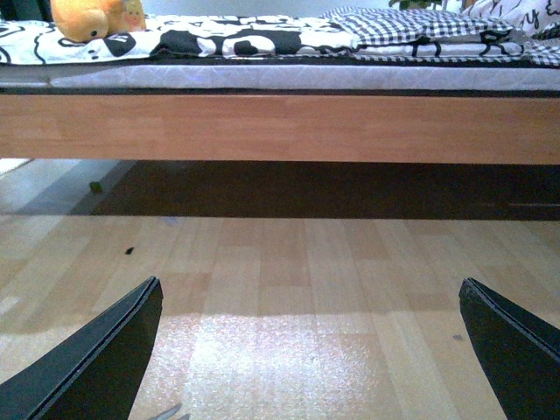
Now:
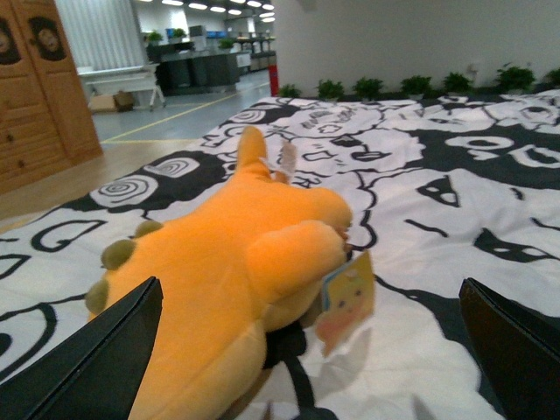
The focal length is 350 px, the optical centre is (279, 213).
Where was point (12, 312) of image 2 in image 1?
out of view
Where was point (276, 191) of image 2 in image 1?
out of view
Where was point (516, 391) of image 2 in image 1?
on the gripper
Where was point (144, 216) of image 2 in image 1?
out of view
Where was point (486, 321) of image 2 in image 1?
on the gripper
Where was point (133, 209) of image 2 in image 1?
out of view
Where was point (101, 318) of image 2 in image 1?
on the gripper
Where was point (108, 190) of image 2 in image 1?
out of view
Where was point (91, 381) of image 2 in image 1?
on the gripper
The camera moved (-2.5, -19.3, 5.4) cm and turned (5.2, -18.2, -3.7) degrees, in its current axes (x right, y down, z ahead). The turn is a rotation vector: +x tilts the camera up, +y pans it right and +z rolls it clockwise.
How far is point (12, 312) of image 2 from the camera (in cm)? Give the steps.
In image 1: out of view, so can't triangulate
Depth ≈ 32.6 cm
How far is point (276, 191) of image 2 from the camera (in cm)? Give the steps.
In image 1: out of view, so can't triangulate
Depth ≈ 29.3 cm
